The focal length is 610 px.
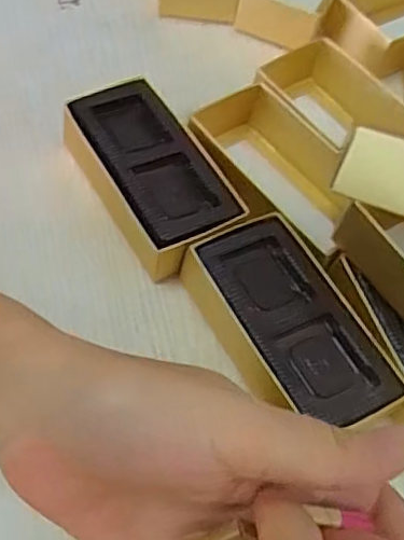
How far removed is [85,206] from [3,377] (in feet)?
0.67

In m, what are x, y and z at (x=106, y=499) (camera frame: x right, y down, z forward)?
(-0.028, 0.068, 0.173)

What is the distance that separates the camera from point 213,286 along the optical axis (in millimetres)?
314

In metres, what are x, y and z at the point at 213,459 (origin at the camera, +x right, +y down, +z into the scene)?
(0.003, 0.047, 0.150)

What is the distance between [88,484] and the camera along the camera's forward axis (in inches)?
6.60

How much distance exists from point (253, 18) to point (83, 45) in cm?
11.8

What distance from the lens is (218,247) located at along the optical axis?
319 mm

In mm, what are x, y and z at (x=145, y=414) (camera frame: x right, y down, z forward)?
(-14, 36, 148)

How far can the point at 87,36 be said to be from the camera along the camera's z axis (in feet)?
1.45

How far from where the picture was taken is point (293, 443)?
152 mm

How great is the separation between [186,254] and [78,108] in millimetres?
113

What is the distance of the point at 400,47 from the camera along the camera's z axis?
433mm

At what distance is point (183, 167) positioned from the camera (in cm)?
34.7

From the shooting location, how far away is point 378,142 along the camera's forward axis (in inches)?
11.60

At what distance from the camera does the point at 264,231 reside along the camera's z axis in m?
0.33
